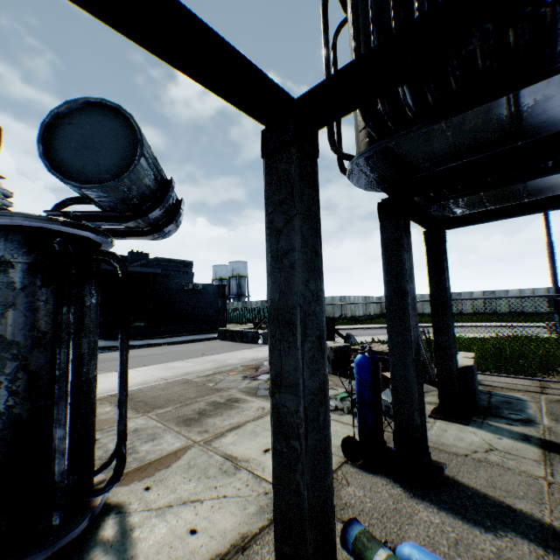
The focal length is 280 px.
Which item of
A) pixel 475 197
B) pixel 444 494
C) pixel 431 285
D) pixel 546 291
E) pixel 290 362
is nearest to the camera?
pixel 290 362

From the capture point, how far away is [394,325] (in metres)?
3.63

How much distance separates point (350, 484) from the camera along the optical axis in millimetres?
3264

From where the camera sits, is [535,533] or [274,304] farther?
[535,533]

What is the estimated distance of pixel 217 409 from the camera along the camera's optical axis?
5.89 meters

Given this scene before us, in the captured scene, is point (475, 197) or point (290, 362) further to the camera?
point (475, 197)

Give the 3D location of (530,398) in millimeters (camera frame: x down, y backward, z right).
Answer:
(2498, -5898, 5281)

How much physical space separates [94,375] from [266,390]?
15.5 ft

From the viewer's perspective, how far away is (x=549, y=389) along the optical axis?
643 cm

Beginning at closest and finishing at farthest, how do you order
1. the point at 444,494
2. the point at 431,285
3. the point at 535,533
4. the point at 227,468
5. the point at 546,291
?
1. the point at 535,533
2. the point at 444,494
3. the point at 227,468
4. the point at 431,285
5. the point at 546,291

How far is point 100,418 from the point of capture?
5570 mm

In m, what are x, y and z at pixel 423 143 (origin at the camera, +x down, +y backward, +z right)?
(-1.47, -3.01, 1.55)

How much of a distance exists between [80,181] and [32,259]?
0.87m

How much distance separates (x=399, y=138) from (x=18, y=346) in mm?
4096

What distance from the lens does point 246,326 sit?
33125mm

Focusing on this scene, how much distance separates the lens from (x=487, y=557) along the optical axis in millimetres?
2270

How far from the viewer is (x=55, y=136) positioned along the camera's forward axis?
2.32m

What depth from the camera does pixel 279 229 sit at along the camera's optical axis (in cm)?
204

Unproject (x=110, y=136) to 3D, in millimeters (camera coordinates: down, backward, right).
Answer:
(-1227, -2387, -1443)

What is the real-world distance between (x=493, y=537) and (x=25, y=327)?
14.7 feet

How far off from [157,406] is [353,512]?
4.82m

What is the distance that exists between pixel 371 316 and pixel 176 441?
41.1m
